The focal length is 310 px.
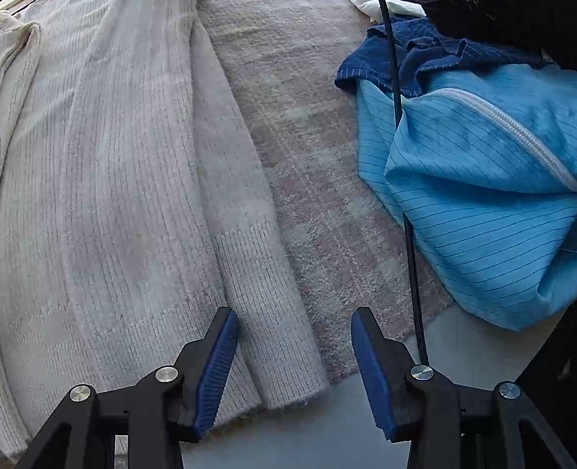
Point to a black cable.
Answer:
[412, 268]

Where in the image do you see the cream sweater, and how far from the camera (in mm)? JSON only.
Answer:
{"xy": [100, 176], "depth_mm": 137}

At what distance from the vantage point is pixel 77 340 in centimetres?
11.4

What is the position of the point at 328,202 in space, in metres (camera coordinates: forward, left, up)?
(0.165, -0.022, 0.017)

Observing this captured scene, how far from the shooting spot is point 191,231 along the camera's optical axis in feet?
0.423

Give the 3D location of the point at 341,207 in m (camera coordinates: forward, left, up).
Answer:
(0.165, -0.029, 0.015)

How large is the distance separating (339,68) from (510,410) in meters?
0.220

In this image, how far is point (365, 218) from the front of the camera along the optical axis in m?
0.165

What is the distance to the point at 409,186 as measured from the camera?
14.3 centimetres

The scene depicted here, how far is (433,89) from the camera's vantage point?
0.519 ft

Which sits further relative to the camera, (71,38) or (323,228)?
(71,38)

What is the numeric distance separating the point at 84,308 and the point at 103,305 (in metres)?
0.011

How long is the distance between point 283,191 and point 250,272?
5.4 centimetres

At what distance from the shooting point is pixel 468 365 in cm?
13.9

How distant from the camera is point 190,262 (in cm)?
12.4

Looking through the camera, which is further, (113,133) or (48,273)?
(113,133)

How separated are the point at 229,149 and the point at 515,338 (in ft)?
0.695

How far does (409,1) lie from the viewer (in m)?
0.276

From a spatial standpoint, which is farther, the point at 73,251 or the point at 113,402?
the point at 73,251
